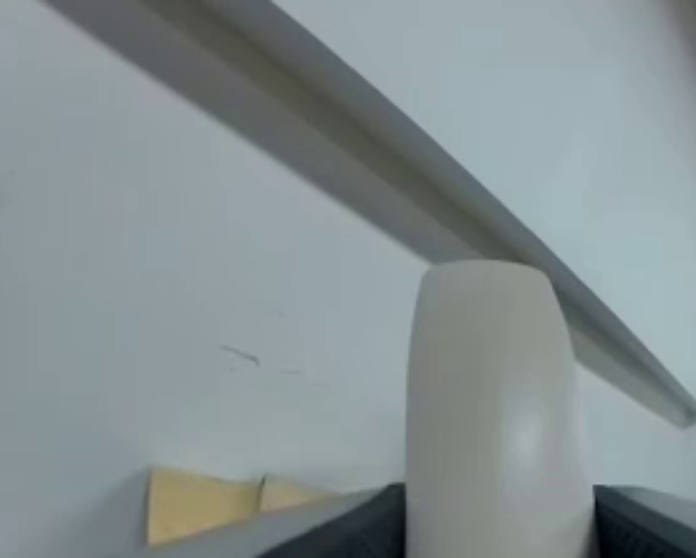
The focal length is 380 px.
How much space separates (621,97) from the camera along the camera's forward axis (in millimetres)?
921

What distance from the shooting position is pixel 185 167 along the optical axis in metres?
0.714

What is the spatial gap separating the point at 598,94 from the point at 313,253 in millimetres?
902

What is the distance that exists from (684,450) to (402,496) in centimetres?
307.6

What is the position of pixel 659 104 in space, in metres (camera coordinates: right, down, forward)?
(1.076, -0.693, 1.020)

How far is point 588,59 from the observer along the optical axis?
851 mm

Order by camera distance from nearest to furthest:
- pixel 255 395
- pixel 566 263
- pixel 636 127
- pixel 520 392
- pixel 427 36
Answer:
pixel 520 392 < pixel 427 36 < pixel 255 395 < pixel 566 263 < pixel 636 127

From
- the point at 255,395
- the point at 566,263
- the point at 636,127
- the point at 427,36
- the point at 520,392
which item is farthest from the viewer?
the point at 636,127

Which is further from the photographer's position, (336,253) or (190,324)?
(336,253)

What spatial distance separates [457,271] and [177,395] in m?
0.753

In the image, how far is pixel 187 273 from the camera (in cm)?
73.2

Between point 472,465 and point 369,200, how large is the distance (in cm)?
79.7

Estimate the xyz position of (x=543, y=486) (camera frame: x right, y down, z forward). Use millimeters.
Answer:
(42, 49, 72)

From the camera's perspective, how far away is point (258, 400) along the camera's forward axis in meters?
0.792

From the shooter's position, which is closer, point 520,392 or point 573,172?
point 520,392

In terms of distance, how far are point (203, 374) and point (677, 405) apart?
8.100 ft

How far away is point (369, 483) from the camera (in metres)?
0.893

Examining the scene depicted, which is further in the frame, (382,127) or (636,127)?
(636,127)

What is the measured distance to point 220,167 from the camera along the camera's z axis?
0.736 metres

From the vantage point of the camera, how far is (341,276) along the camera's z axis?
0.839 m

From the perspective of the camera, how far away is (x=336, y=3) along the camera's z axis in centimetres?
60.9

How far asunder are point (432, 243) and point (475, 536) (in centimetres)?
87.3

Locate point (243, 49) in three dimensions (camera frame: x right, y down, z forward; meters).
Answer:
(-0.224, -0.434, 0.723)
